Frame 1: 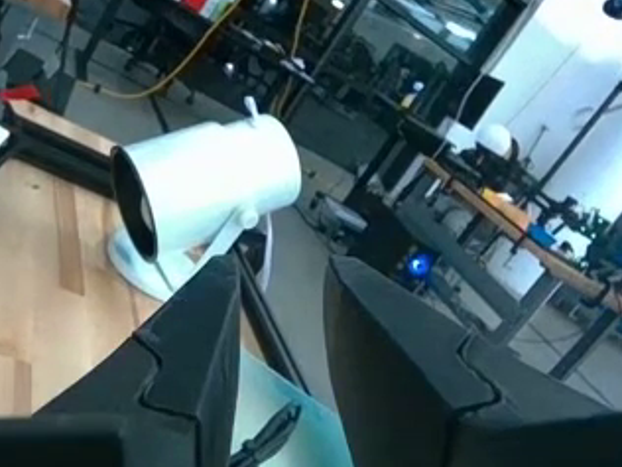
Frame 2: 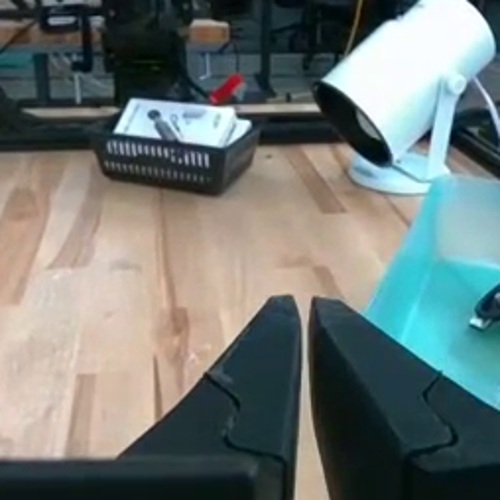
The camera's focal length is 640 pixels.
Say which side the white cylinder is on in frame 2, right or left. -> Right
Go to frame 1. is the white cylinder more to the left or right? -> Left
